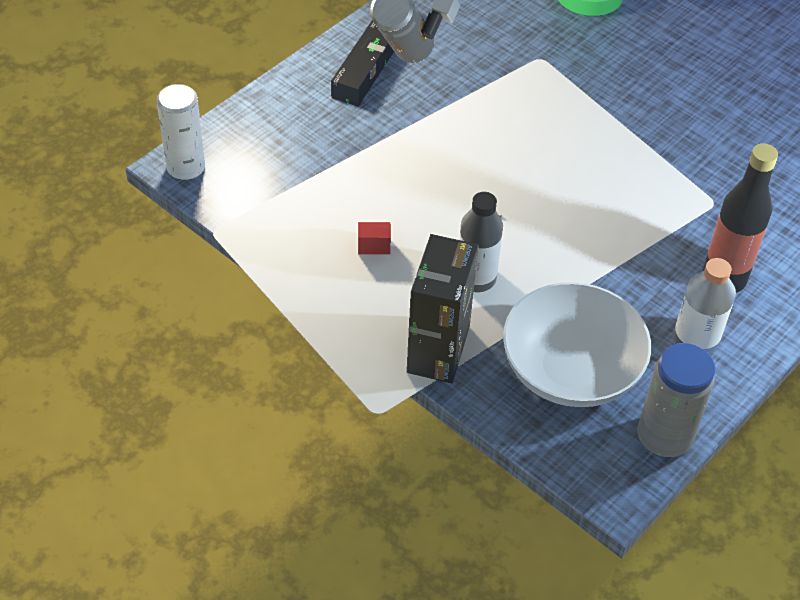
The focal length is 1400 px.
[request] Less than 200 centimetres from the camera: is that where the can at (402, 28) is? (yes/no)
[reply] Yes.
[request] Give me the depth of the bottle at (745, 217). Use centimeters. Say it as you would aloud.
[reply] One hundred seventy-one centimetres.
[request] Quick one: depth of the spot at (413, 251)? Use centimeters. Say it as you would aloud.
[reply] One hundred eighty-five centimetres.
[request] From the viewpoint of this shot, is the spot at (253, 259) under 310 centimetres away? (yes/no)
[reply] Yes.
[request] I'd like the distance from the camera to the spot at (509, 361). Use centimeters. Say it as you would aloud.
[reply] One hundred sixty-eight centimetres.
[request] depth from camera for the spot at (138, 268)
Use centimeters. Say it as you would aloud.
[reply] Two hundred ninety-seven centimetres.
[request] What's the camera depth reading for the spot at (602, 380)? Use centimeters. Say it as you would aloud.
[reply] One hundred seventy-three centimetres.
